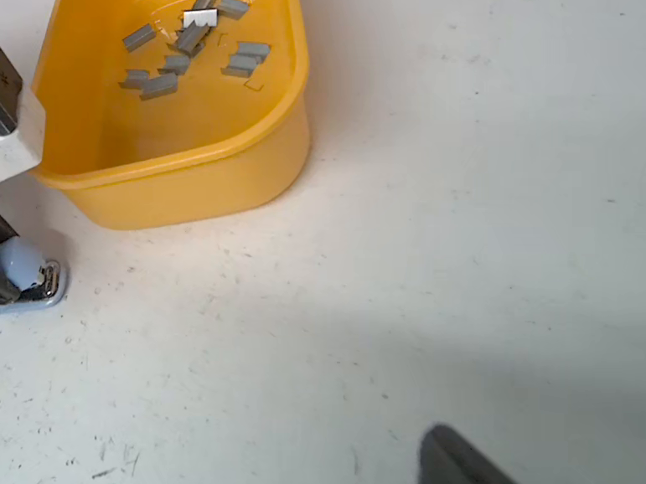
what is distance of the surface at (x=447, y=209) to the camera
I need it in m. Format: JSON
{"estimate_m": 0.299}
Quick one: depth of the surface at (x=260, y=101), in m? Format: JSON
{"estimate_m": 0.349}
Which of the surface at (x=467, y=477) and the surface at (x=306, y=266) is at the front, depth-wise? Format: JSON
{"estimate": "surface at (x=467, y=477)"}
In the actual world, the surface at (x=260, y=101) is how far from the surface at (x=472, y=470), in m? Format: JSON
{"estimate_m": 0.279}
Roughly how far is the surface at (x=467, y=477) from the surface at (x=284, y=44) in the actual scene, in m? Format: JSON
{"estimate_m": 0.314}
